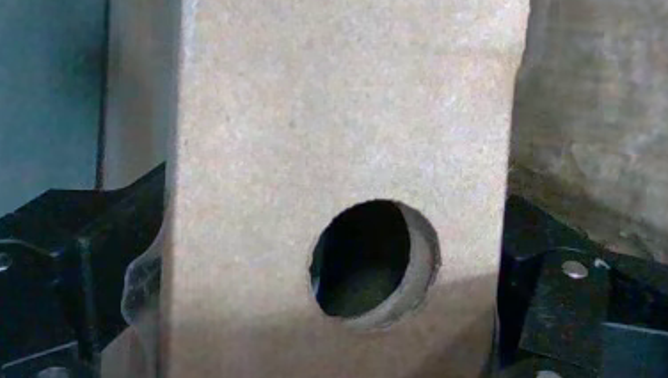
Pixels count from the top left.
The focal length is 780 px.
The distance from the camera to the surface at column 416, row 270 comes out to 122 mm.
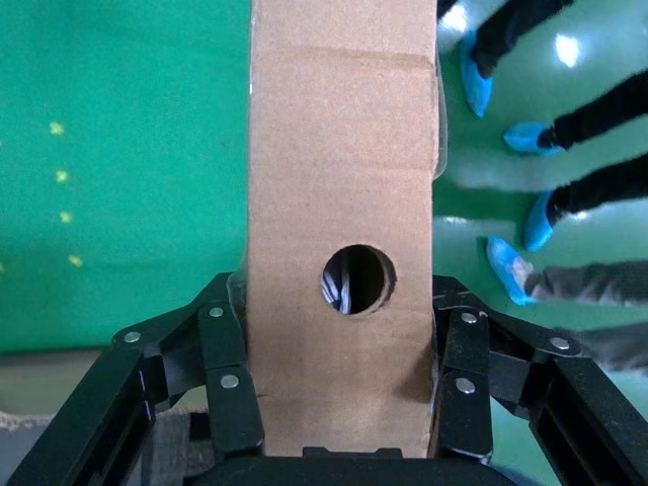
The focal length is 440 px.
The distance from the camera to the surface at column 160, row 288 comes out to 556 mm.
